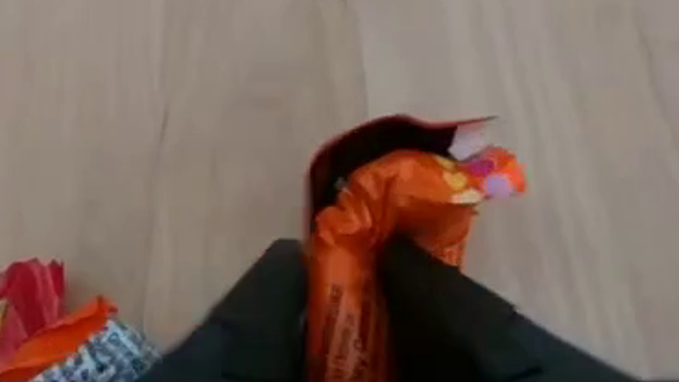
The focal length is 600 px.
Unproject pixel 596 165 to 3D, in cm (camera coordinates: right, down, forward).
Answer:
(4.9, -0.5, 11.8)

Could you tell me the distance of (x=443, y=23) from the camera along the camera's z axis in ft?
0.421

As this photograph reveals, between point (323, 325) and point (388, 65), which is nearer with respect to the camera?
point (323, 325)

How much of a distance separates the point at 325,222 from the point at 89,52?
0.067 m

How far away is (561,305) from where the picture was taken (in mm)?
108

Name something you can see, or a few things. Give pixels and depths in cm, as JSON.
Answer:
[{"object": "orange wrapped sweet", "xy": [345, 303], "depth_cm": 8.5}]

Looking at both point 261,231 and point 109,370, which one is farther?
point 261,231

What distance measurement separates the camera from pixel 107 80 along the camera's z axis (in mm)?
118

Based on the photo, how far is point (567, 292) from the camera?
4.27 inches

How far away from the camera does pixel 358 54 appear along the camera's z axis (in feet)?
0.406

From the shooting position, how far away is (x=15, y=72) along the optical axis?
0.384 ft

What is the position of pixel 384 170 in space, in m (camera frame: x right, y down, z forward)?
(0.007, -0.003, 0.092)

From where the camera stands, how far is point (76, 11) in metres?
0.124

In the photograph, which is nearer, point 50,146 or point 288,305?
point 288,305

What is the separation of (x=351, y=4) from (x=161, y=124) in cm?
4.9

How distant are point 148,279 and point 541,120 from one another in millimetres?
81

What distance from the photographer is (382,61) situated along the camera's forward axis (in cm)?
12.4
